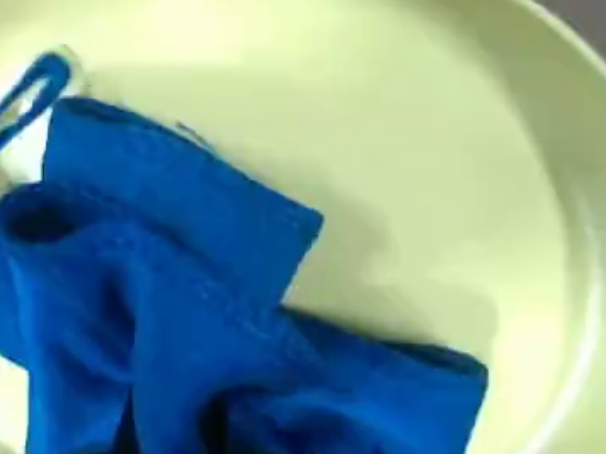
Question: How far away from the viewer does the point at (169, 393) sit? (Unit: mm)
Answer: 118 mm.

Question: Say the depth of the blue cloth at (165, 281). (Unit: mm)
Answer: 122 mm.

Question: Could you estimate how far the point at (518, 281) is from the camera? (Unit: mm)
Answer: 153 mm.

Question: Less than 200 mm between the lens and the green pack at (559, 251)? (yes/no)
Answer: Green pack not found.

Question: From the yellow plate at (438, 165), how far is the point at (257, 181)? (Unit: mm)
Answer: 38 mm.

